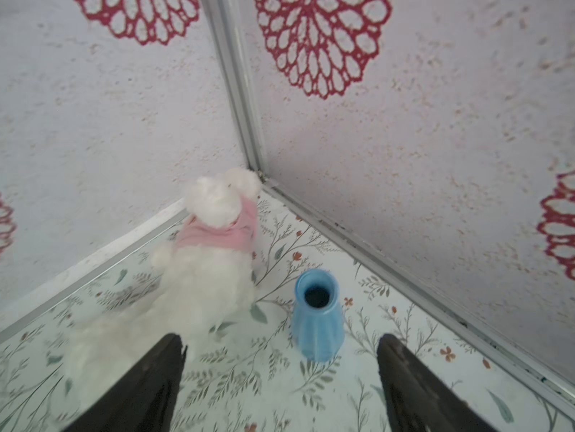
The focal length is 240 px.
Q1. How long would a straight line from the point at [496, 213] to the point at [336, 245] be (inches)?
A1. It's about 7.7in.

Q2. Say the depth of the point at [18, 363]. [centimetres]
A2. It's 32.3cm away.

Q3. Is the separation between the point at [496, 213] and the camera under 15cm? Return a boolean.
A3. False

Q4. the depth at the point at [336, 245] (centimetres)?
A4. It's about 38.5cm away.

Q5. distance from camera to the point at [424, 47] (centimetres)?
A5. 22.2cm or so.

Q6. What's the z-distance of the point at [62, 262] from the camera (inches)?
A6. 15.9in from the camera.

